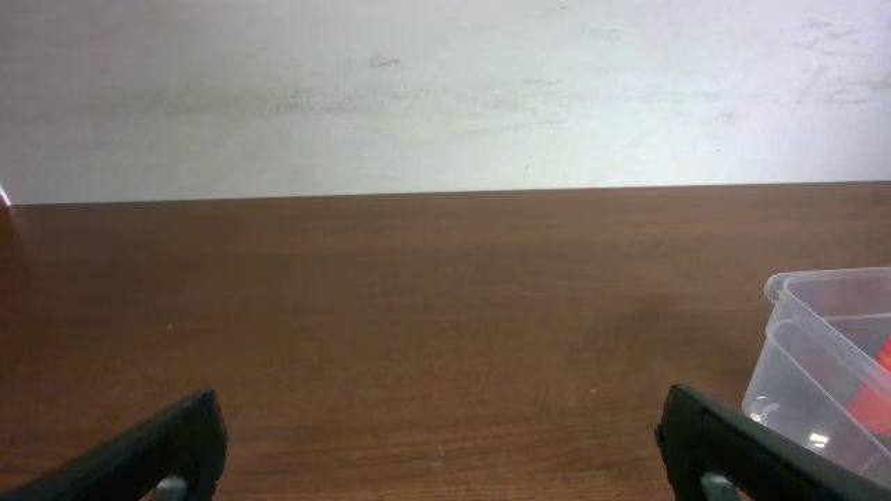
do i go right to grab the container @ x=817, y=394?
yes
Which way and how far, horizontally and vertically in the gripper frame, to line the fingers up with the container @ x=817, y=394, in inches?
right by 7.8 in and down by 4.0 in
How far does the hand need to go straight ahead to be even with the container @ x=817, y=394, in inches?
4.4 in
